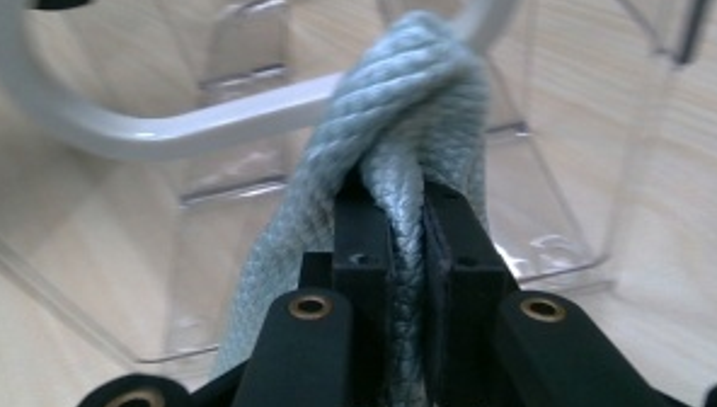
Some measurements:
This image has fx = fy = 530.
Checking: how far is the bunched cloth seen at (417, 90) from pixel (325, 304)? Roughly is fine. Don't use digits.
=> four centimetres
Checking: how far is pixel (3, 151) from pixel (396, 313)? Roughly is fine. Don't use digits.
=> twenty-eight centimetres
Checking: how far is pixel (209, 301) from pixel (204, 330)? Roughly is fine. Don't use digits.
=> one centimetre
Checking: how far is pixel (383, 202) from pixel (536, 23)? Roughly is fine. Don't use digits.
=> twenty-one centimetres
